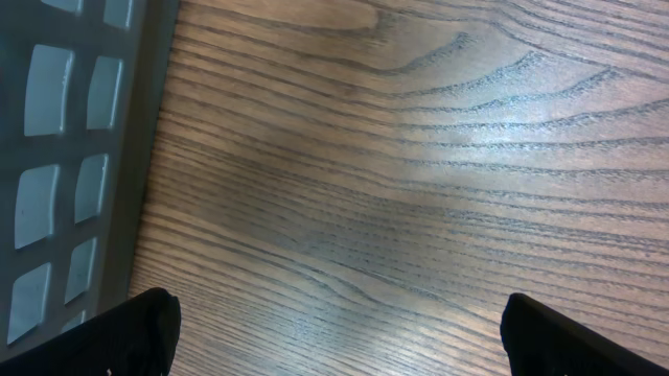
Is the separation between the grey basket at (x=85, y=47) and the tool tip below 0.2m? yes
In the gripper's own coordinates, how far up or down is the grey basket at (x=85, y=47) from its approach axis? up by 0.066m
